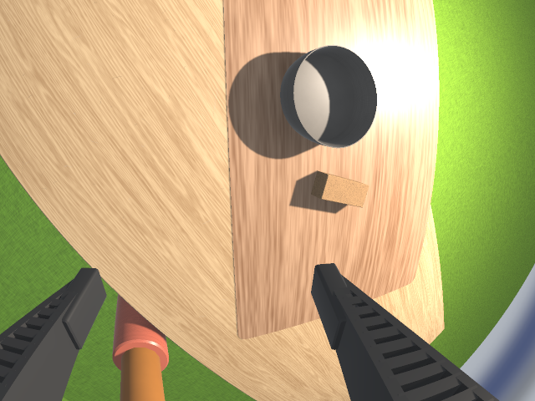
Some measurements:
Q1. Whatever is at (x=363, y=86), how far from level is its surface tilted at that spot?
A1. 84 degrees

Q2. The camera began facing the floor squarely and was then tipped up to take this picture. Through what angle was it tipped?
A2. 28 degrees

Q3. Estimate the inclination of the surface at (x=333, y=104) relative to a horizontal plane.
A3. 0 degrees

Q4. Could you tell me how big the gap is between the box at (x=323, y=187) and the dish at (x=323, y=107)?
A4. 4 centimeters

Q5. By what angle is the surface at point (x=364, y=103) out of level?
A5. 84 degrees

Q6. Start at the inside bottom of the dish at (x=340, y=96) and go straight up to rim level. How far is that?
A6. 4 centimeters

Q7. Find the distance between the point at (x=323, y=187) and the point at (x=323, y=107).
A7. 11 centimeters

